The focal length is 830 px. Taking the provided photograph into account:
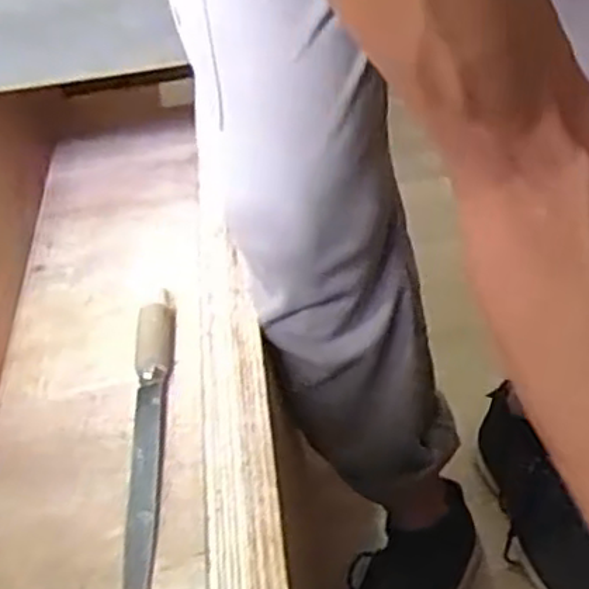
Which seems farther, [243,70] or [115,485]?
[115,485]

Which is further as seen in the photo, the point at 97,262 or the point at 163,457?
the point at 97,262

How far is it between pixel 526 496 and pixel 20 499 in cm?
58.9

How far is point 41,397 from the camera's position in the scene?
28.85 inches

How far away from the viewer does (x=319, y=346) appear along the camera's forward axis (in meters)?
0.520

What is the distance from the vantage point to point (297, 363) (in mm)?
528

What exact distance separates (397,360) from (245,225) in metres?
0.156

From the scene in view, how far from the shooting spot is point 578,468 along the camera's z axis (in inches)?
11.92

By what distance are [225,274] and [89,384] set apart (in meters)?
0.230

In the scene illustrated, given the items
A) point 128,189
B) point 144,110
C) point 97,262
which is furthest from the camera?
point 144,110

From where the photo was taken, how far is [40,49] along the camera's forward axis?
1132mm

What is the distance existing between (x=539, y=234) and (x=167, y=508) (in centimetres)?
38.4

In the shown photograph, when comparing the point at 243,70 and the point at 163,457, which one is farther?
the point at 163,457

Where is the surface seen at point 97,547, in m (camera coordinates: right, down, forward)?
(-0.133, 0.175, 0.578)

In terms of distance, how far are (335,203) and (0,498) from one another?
35.5 cm

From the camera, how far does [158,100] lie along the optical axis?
116.8cm

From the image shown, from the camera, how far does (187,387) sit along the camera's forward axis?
71.0cm

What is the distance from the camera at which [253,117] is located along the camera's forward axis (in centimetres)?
45.2

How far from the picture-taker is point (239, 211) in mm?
462

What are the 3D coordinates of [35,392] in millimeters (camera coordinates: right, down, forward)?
(-213, 87, 737)

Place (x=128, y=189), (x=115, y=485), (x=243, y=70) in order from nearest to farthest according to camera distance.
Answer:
(x=243, y=70) < (x=115, y=485) < (x=128, y=189)

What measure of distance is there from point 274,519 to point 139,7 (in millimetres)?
974

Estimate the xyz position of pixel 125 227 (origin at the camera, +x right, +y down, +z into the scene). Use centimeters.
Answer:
(-17.4, -6.6, 94.8)
